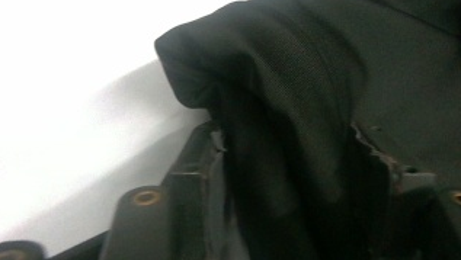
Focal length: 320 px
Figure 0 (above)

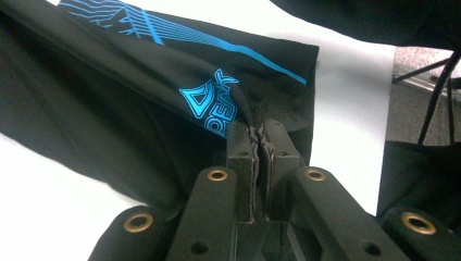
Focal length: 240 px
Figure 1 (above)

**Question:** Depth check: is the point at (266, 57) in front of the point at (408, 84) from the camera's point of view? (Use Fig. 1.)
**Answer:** yes

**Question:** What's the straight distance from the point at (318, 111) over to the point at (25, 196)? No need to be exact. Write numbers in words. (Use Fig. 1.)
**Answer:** eleven inches

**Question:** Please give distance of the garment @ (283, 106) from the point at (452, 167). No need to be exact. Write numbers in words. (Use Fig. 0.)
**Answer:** four inches

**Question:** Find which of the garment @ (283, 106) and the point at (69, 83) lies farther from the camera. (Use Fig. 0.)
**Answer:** the point at (69, 83)

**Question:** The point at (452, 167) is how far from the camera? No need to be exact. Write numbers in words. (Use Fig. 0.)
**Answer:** five inches

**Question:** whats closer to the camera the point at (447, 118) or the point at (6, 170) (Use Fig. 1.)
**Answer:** the point at (6, 170)

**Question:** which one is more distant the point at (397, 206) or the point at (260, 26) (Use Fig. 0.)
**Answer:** the point at (260, 26)

